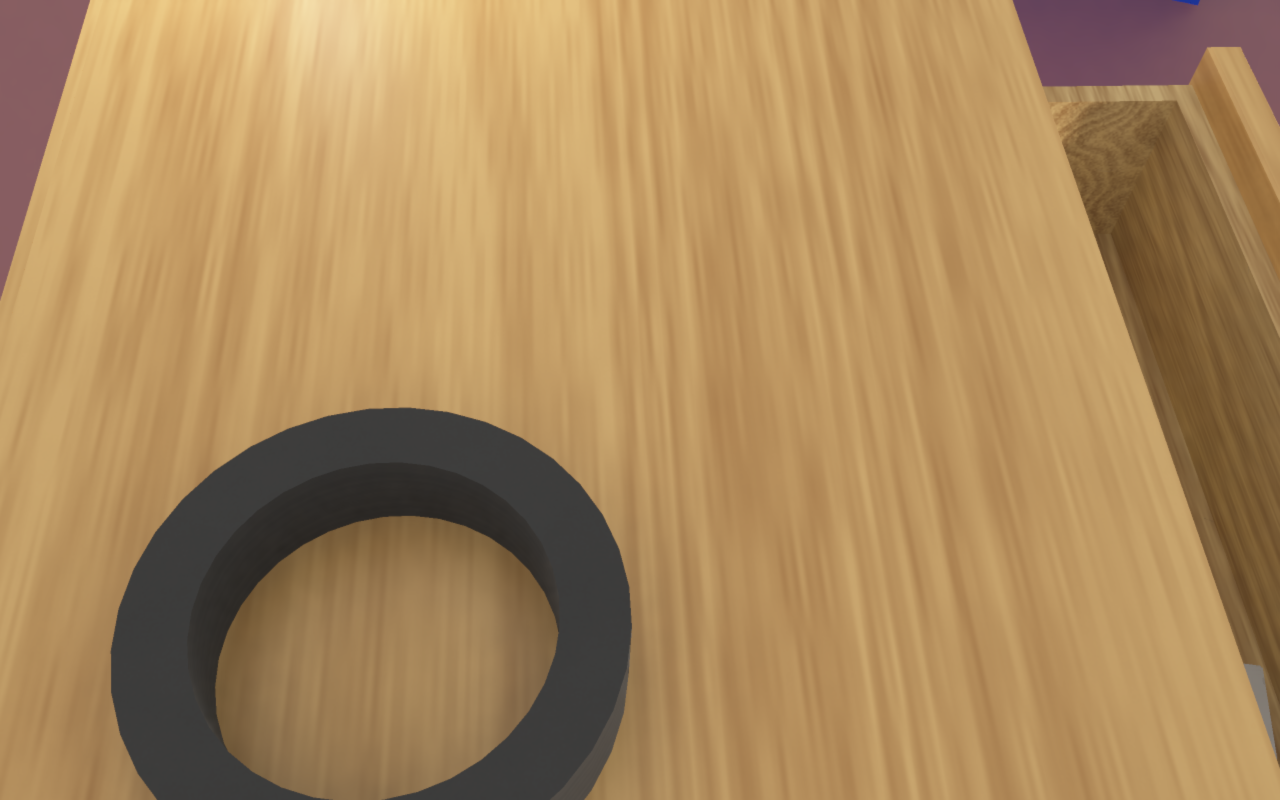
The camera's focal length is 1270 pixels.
Depth estimate for pixel column 685, row 121, please. No need to be exact. -> 39 centimeters.
Which is closer: pixel column 1165, row 142, pixel column 451, row 728? -> Pixel column 451, row 728.
How far off is pixel column 709, row 587 from whoever took this picture? No need to be exact. -> 30 centimeters.
Is the separation between pixel column 885, row 439 and the camera under 20 centimeters? Reply YES or NO. -> NO.
Tell me the distance from the camera to pixel column 526, row 11. No need to be exact. -> 41 centimeters.
distance camera pixel column 50, row 8
No need to be exact. -> 205 centimeters.
Please compute the straight-line distance between pixel column 709, row 587 and pixel column 885, row 439. No need to be exact. -> 6 centimeters.
